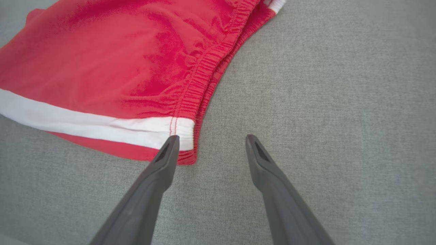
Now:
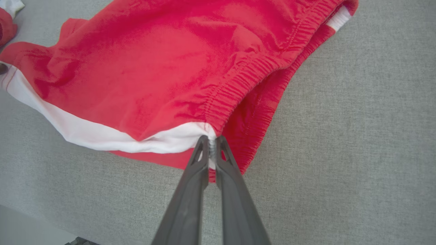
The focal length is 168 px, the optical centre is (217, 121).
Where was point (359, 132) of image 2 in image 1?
[300, 98]
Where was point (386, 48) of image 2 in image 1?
[323, 27]
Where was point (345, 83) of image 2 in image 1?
[286, 55]
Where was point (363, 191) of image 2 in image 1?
[309, 154]
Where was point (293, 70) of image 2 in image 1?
[238, 46]
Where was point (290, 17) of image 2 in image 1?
[230, 1]
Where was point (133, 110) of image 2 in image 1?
[80, 86]
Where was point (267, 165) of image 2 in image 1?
[212, 134]
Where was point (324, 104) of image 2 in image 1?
[267, 74]
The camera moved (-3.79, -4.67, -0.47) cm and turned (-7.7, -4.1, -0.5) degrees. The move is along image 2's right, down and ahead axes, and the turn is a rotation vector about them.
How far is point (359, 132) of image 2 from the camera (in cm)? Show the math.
In image 1: (300, 98)
Lens distortion: small
Corrected for the turn = (300, 98) rotated by (7.7, 4.1, 0.5) degrees = (319, 74)
Parallax in y = 74 - 132 = -58 px
Pixels from centre = 74 - 121 = -47 px
Depth = (focal length * move down - pixels from centre * move ahead) / parallax = (168 * (-4.67) - (-47) * (-0.47)) / (-58) = (-784.56 - 22.09) / (-58) = -806.65 / (-58) = 13.9 cm
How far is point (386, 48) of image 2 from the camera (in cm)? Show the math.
In image 1: (323, 27)
Lens distortion: too large to triangulate
Depth by eye ~ 14.6 cm
